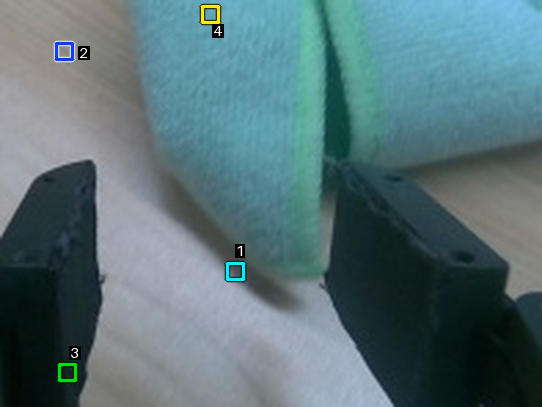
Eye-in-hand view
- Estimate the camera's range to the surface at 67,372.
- 2.9 inches
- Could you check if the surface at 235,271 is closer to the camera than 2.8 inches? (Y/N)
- N
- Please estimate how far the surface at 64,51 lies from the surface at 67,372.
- 5.7 inches
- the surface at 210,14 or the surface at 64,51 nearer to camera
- The surface at 210,14
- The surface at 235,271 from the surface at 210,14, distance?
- 2.7 inches
